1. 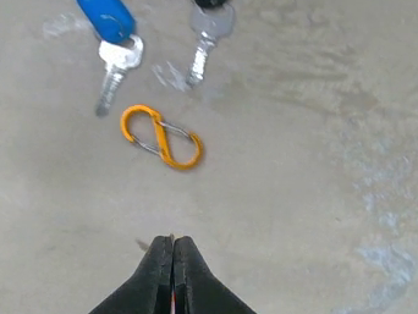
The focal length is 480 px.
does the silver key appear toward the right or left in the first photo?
Left.
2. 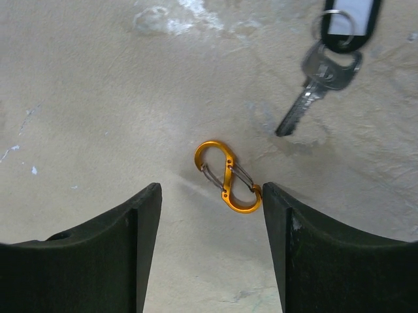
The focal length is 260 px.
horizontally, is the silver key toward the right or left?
Right.
